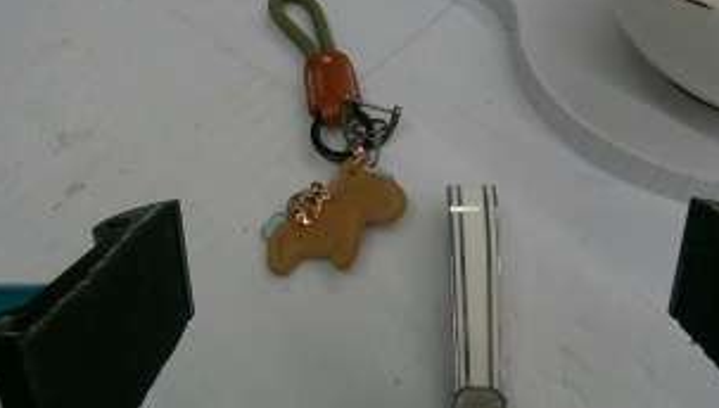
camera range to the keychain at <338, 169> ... 0.217m
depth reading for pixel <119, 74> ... 0.265m
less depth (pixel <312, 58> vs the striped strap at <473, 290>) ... The striped strap at <473, 290>
